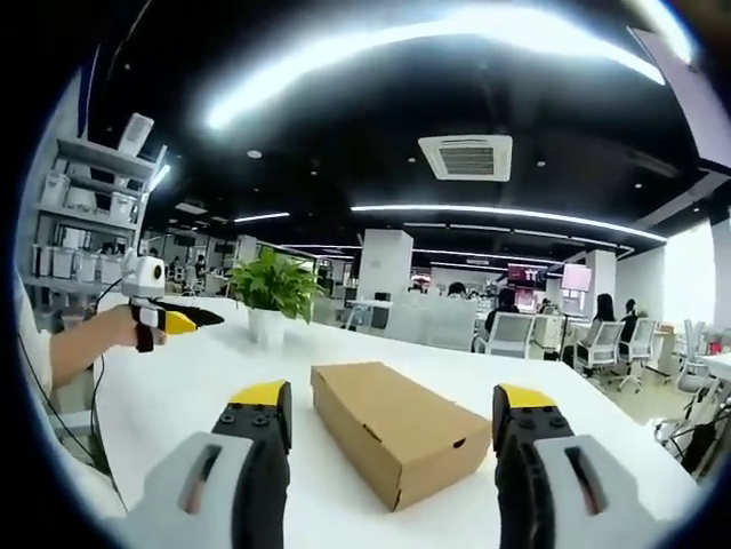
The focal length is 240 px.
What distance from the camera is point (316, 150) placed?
265.3 centimetres

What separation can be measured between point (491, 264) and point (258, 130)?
487.5 cm

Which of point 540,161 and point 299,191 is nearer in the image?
point 540,161

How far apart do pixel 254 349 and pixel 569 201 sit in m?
4.178

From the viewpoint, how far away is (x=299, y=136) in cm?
236.0

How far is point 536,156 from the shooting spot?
2.087 meters

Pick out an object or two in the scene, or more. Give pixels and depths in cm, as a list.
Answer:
- potted plant (272, 300): 75.5 cm

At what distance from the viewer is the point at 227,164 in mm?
2824

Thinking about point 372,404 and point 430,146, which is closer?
point 372,404

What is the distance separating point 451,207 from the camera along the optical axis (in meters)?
3.871

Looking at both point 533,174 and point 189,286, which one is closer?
point 533,174

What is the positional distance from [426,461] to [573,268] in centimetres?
363.3

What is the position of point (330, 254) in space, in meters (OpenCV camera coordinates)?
(-1.161, -0.528, 5.141)

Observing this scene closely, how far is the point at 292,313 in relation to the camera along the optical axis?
78.8 cm

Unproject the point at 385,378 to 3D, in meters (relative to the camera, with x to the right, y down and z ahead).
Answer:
(0.003, 0.179, 0.409)

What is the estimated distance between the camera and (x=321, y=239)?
16.700 feet

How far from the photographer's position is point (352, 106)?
187.9cm

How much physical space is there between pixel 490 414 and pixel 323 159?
3270 mm
